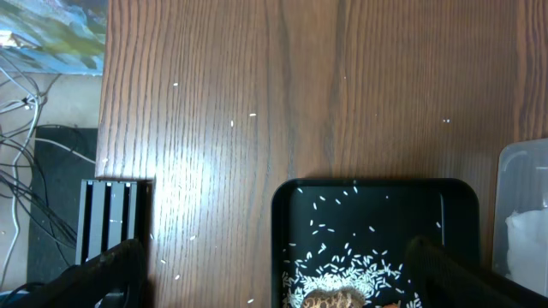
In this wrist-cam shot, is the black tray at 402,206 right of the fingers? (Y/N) Y
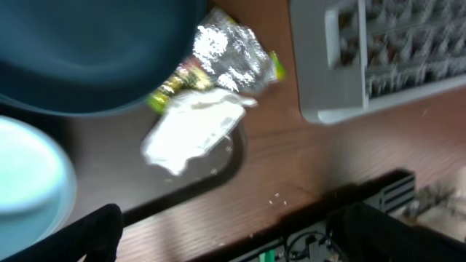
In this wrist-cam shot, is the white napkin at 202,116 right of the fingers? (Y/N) N
